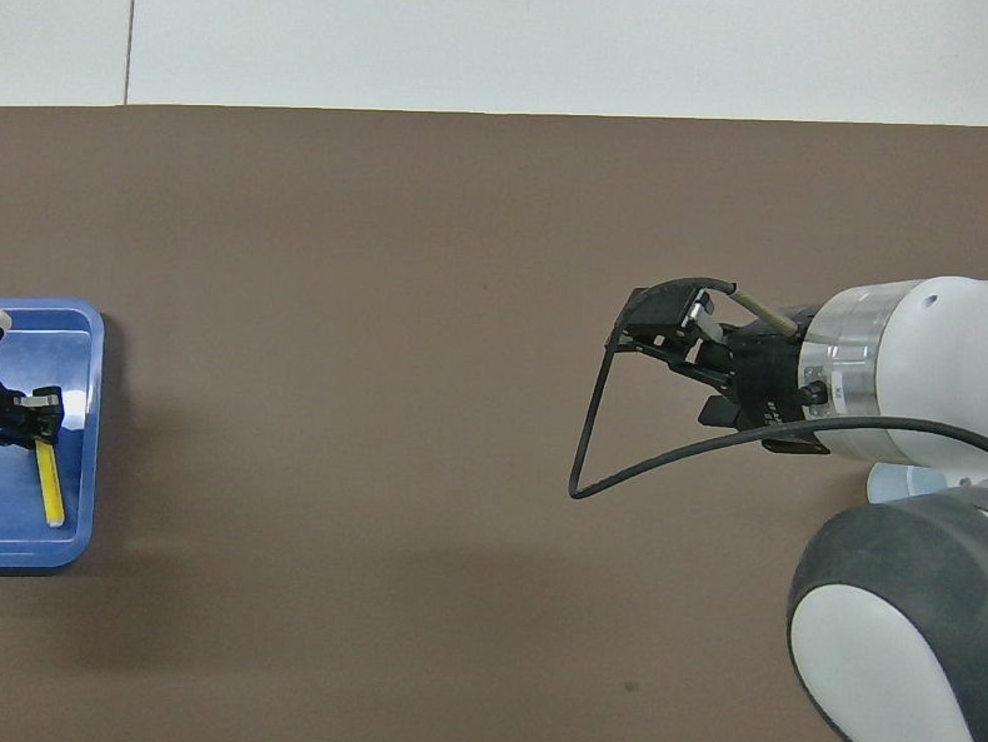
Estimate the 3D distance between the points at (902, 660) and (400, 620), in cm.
61.4
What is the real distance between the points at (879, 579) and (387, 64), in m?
0.83
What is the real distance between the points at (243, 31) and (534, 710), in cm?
78.8
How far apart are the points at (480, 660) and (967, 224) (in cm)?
69.7
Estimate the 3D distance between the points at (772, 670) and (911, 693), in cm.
59.3
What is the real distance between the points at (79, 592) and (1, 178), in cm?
45.5
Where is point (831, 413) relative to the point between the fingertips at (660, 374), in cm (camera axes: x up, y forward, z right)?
-3.4, -18.6, 4.3
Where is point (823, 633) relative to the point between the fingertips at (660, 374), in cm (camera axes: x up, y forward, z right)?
-11.9, -28.0, 0.2
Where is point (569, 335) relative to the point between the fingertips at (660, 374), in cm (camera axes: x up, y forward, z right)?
6.5, 29.9, -3.3
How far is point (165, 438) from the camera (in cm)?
88.3
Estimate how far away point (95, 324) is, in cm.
87.2
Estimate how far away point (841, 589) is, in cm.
31.1
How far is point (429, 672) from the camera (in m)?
0.85
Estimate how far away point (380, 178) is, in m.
0.93
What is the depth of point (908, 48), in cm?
95.4
